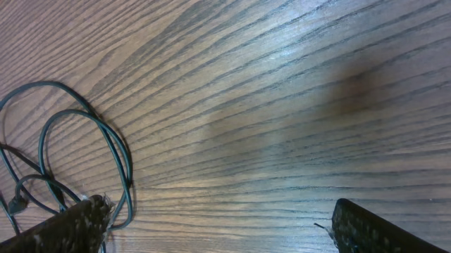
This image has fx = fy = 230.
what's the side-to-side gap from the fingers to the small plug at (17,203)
276mm left

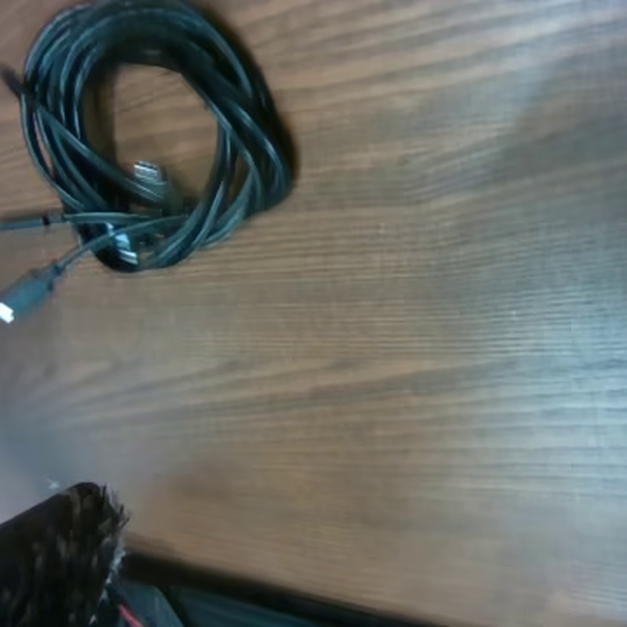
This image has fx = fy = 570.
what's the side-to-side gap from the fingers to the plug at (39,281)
222mm left

